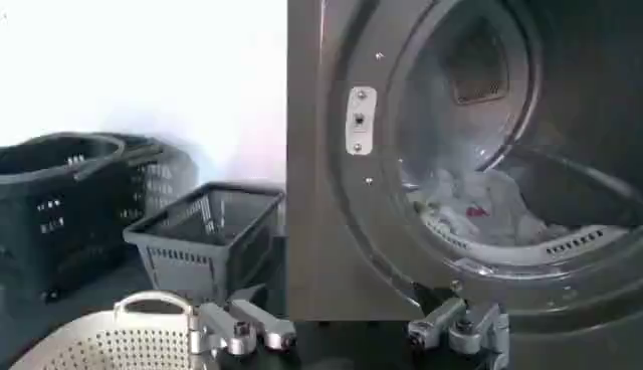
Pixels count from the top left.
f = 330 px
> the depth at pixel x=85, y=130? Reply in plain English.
Pixel x=85, y=130 is at a depth of 73.4 centimeters.
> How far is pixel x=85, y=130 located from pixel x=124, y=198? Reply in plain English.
Taking depth into account, pixel x=85, y=130 and pixel x=124, y=198 are 21.7 centimeters apart.
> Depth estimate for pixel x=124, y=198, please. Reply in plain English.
Seen from the camera, pixel x=124, y=198 lies at a depth of 65.4 centimeters.
